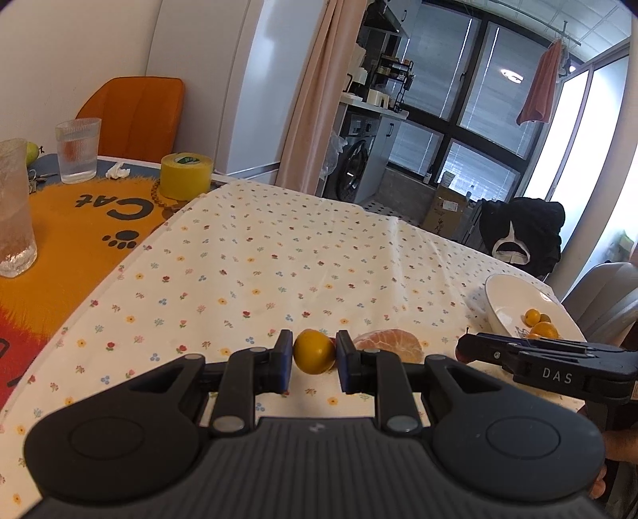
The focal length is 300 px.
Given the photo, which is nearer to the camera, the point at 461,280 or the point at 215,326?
the point at 215,326

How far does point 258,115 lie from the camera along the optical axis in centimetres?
88.8

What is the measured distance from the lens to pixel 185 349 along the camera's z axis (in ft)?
0.65

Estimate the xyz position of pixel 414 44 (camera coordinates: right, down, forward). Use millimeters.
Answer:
(950, -2157, 2173)

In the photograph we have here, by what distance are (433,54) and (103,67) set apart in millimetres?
2710

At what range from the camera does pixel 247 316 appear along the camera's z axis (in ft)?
0.80

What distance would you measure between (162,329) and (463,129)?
9.336 feet

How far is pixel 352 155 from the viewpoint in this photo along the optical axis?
170.3 cm

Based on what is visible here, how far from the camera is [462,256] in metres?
0.49

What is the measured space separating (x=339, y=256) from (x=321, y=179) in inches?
49.70

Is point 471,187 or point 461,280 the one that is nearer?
point 461,280

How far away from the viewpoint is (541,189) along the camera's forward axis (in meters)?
1.70

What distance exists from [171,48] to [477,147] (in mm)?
2517

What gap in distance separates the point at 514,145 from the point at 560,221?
5.113 feet

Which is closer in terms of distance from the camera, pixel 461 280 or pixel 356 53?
pixel 461 280

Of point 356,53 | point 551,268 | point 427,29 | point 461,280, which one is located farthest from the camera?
point 427,29

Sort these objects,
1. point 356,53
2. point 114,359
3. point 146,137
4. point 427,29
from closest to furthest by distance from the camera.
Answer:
point 114,359 → point 146,137 → point 356,53 → point 427,29

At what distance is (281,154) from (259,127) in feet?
0.73

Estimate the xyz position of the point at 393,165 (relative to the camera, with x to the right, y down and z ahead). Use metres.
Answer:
(0.750, -0.984, 2.712)

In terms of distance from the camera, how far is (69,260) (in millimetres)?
230

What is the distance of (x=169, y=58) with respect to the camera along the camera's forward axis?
2.545 ft

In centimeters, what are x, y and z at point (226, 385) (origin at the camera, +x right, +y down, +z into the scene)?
(-2.6, 3.4, 7.7)

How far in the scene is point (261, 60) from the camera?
74.0cm
